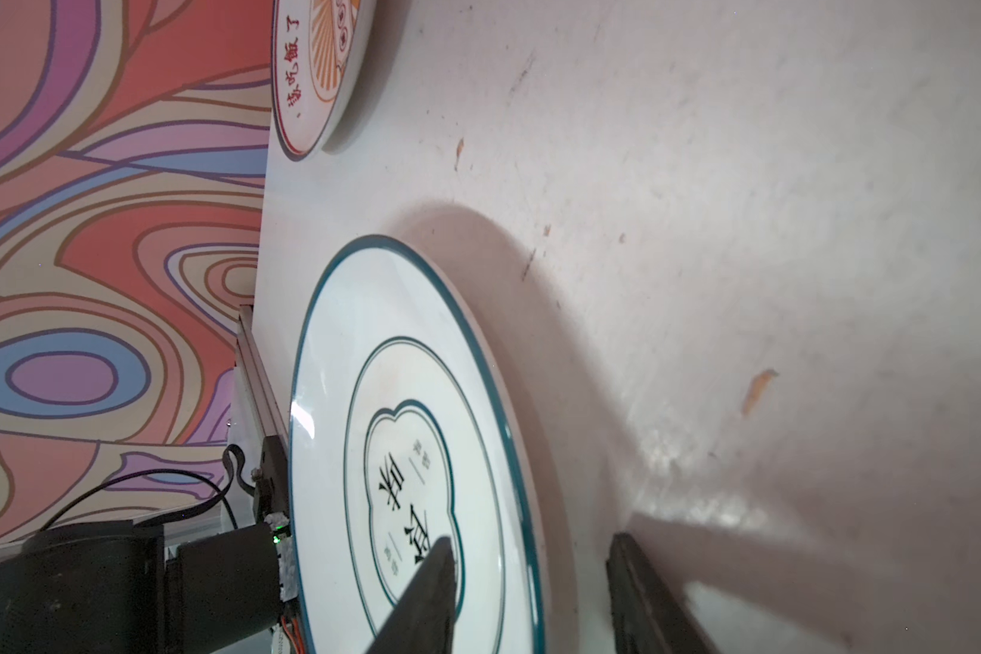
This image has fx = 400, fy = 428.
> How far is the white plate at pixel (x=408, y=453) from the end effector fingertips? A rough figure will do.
About 9 centimeters.
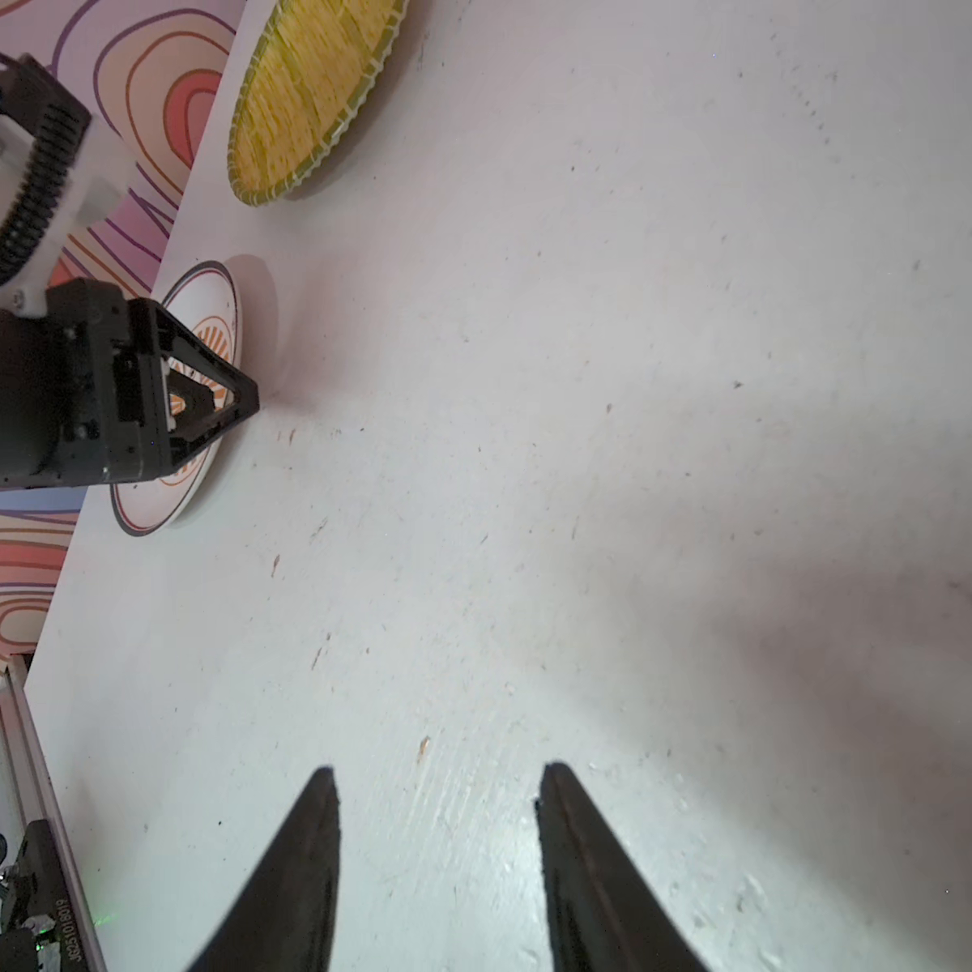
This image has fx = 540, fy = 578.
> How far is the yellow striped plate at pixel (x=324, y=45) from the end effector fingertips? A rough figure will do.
About 41 centimeters.
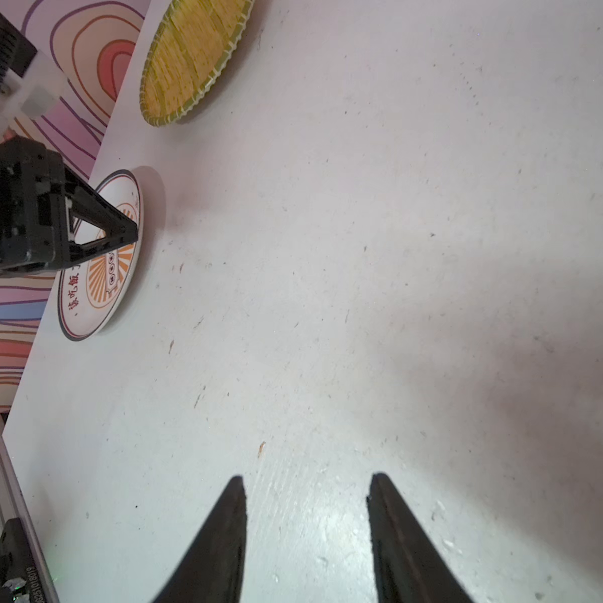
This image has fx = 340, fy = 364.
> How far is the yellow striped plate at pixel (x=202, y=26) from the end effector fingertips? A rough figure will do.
About 42 centimeters.
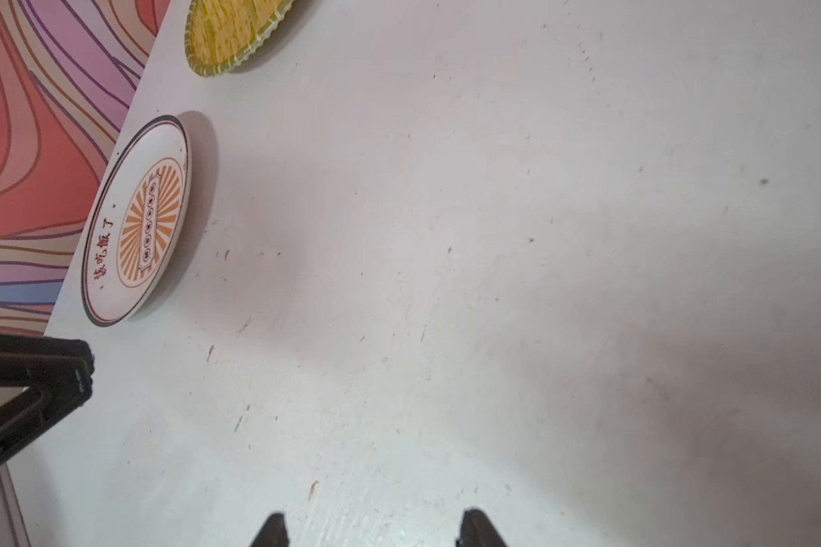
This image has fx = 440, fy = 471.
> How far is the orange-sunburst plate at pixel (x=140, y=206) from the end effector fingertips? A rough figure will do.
About 40 centimeters.
